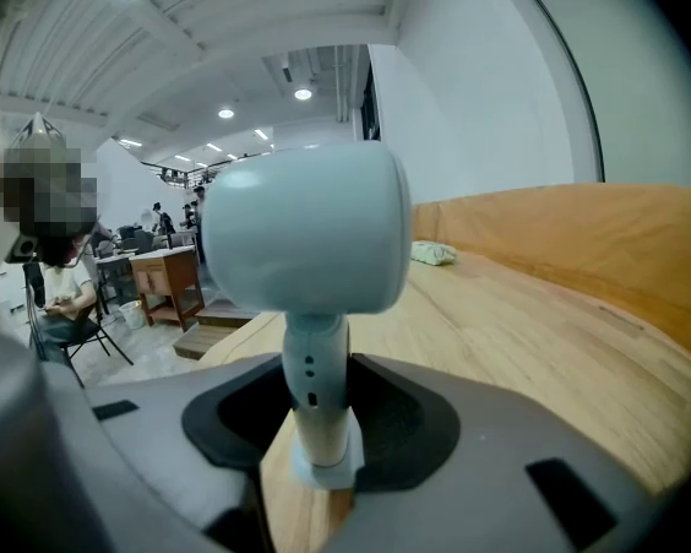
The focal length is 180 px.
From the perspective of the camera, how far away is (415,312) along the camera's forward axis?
0.29 metres

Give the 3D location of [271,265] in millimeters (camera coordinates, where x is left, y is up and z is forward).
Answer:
(27, 4, 64)

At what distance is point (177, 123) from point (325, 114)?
4.65 metres

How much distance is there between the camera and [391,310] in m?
0.30

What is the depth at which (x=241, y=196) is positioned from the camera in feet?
0.19

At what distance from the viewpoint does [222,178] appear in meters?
0.06

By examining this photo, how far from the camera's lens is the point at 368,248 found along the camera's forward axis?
63 millimetres

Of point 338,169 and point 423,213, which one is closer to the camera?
point 338,169

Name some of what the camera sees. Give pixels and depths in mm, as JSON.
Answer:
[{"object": "small white fan", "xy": [302, 245], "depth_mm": 61}]

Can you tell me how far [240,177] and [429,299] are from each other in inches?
13.56

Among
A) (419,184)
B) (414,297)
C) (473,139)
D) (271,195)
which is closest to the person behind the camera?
(271,195)

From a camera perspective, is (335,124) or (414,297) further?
(335,124)

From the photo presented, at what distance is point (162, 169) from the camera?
3.68m

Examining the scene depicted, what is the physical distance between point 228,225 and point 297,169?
0.03 meters

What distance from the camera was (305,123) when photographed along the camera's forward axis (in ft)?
14.71

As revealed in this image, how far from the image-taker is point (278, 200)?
0.190 ft

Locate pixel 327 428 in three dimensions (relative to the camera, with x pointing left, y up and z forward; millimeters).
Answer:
(9, -93, 96)

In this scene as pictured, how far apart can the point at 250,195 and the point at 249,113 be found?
6.82 meters
